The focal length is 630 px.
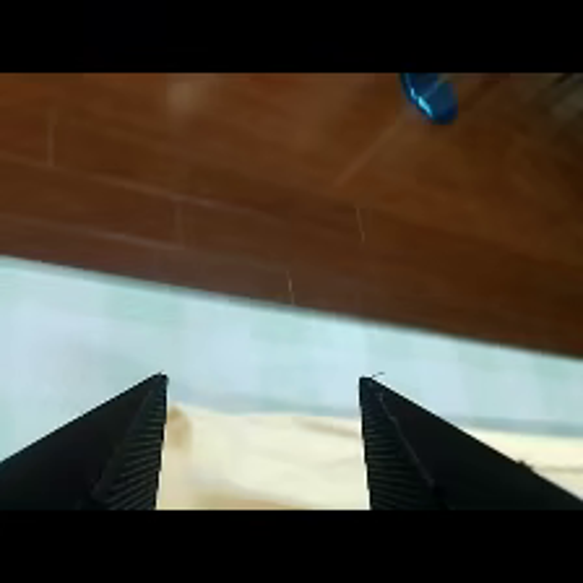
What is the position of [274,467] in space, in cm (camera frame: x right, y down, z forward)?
(0.1, 8.1, 30.7)

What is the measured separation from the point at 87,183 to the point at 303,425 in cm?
16.7

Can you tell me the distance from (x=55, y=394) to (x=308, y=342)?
0.144 metres

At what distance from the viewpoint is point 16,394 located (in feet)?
0.845

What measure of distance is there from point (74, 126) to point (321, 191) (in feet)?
0.540

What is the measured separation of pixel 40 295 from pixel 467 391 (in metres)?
0.270

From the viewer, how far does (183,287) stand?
1.073ft

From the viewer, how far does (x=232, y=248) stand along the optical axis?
0.354 metres

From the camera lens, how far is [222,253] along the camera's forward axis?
0.349 m

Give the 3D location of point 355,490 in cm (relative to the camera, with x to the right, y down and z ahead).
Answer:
(4.4, 9.9, 32.6)

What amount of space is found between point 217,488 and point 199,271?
0.374ft

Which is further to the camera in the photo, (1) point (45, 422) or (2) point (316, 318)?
(2) point (316, 318)

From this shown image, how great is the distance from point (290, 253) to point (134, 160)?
105mm

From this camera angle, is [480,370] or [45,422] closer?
[45,422]

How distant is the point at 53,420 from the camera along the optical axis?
26.1 cm

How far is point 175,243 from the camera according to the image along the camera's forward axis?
0.334 m

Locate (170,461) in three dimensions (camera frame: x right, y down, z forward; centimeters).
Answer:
(-4.5, 7.2, 28.0)

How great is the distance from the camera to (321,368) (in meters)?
0.350

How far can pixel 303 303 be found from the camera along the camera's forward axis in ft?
1.199

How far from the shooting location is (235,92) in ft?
1.341

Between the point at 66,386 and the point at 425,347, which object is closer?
the point at 66,386
